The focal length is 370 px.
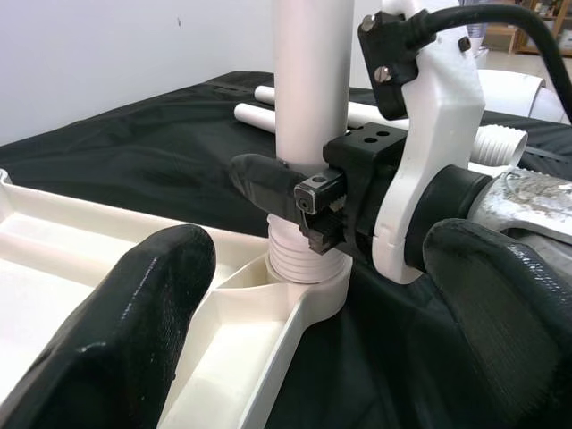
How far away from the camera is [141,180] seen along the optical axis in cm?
43.7

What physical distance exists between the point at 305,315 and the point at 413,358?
0.074 meters

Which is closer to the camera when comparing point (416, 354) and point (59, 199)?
point (416, 354)

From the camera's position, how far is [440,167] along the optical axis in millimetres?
144

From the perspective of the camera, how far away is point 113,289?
64mm

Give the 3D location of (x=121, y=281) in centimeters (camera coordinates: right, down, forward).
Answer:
(-3.0, 1.2, 6.5)

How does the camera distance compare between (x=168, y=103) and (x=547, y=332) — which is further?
(x=168, y=103)

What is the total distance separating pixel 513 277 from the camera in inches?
2.71

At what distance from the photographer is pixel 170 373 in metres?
0.073

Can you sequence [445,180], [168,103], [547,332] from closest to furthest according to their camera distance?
[547,332] → [445,180] → [168,103]

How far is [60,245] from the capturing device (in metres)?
0.296

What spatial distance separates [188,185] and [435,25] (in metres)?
0.347

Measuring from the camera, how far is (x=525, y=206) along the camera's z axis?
0.124 m

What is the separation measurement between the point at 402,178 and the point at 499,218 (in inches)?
1.48

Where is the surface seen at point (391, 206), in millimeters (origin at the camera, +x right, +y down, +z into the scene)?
(41, -3, 148)

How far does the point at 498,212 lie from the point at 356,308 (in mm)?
159

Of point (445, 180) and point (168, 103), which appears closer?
point (445, 180)

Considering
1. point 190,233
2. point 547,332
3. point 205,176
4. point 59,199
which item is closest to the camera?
point 547,332

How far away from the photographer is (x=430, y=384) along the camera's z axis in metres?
0.217

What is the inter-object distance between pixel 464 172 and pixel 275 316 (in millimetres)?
147

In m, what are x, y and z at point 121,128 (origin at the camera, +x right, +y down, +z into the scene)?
(-0.267, -0.135, 0.578)

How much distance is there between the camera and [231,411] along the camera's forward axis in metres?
0.187

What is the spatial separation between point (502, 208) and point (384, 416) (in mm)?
139
